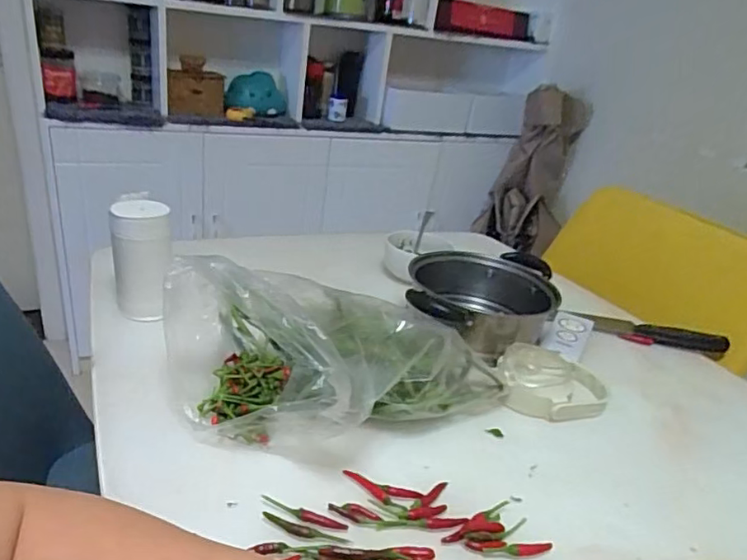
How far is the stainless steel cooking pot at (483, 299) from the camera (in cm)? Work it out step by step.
Endpoints: (408, 269), (557, 313)
True span ≈ 21.1 cm
Apparent span = √((557 - 408)² + (313 - 269)²) = 155 px
Focal length ≈ 570 px
Distance = focal length · true span / apparent span = 570 · 21.1 / 155 = 77.6 cm
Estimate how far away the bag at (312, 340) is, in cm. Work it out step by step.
Endpoints: (162, 316), (498, 404)
True span ≈ 35.9 cm
Apparent span = √((498 - 162)² + (404 - 316)²) = 347 px
Distance = focal length · true span / apparent span = 570 · 35.9 / 347 = 59.0 cm
